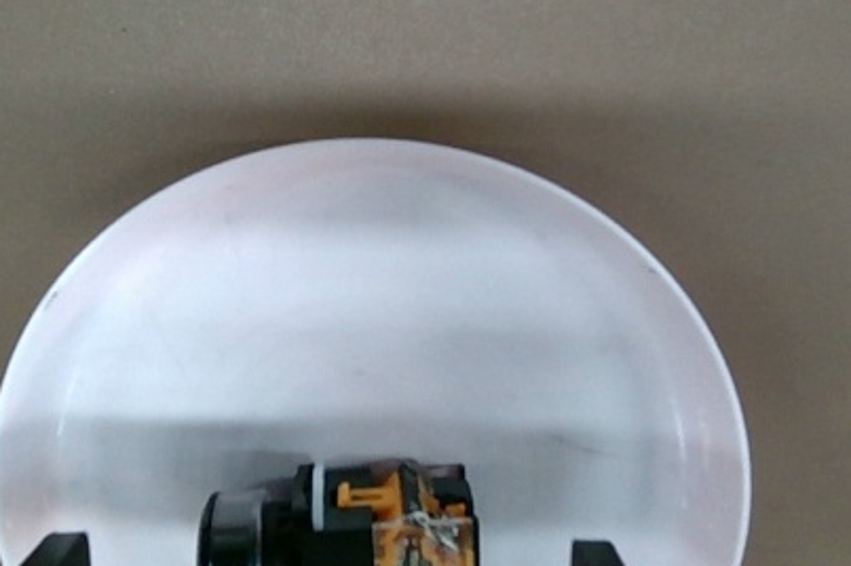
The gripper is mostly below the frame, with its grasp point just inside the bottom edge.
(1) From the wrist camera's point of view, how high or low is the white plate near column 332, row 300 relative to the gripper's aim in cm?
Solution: 4.5 cm up
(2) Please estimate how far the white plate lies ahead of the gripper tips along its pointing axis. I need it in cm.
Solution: 4.6 cm
